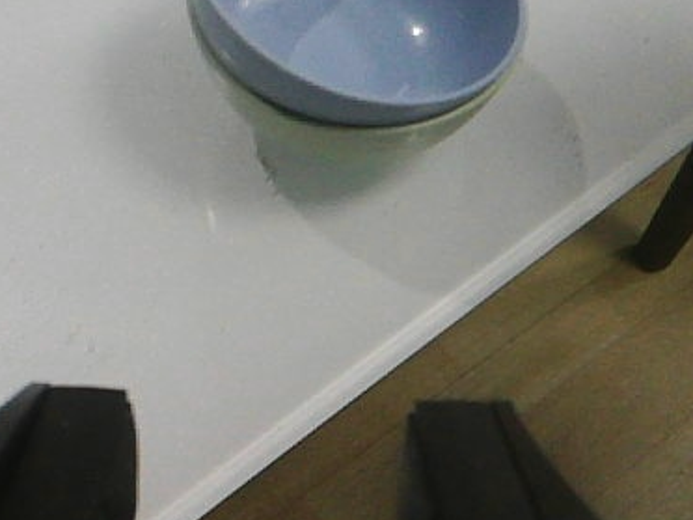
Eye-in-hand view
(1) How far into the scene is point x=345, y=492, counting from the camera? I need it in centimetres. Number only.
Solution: 109.2
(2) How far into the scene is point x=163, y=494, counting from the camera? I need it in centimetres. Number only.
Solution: 31.5
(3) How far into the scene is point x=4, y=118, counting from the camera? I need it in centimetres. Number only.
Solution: 38.1
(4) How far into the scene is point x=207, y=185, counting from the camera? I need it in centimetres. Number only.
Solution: 37.5
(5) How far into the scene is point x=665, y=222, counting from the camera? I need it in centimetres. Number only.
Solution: 122.1
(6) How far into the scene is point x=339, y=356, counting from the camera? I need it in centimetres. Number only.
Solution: 34.6
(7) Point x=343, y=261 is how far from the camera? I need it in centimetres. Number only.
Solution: 36.5
